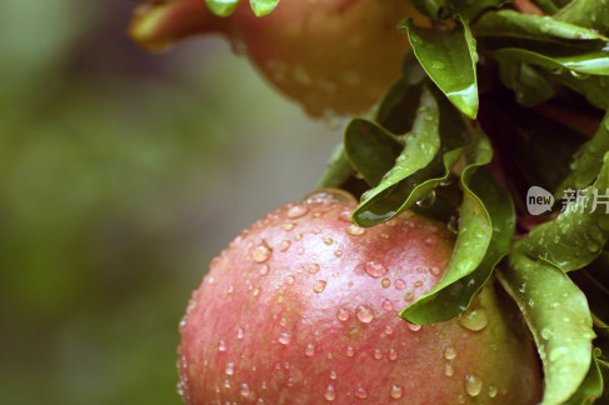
Roughly how far is the narrow green leaf at 470,240 from the ripe red pomegranate at 344,389 in the actual scene?
I get 4.2 cm.

